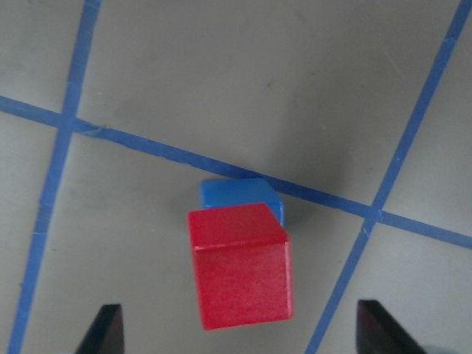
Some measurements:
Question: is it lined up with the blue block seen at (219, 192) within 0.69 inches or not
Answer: No.

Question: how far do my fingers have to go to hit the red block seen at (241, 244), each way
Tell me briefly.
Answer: Looks like 0.2 inches to the right, 0.7 inches up and 1.3 inches forward.

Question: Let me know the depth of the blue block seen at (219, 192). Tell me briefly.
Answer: It's roughly 10.1 inches from the lens.

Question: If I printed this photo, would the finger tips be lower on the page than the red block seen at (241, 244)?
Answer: Yes.

